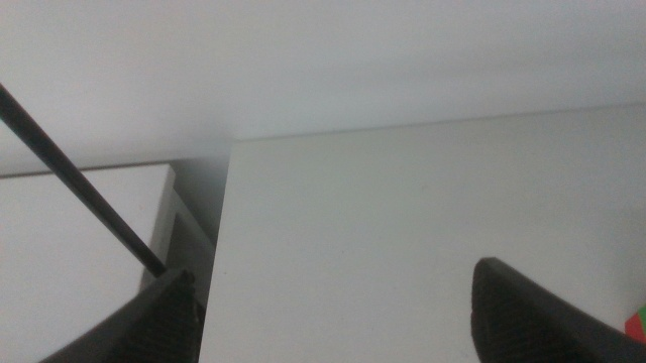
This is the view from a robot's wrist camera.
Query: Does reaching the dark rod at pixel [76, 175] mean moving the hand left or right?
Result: Left
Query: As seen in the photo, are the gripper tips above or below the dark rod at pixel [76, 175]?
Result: Below
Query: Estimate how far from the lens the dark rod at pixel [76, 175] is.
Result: Approx. 41.2 cm
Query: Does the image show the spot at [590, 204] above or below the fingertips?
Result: Above
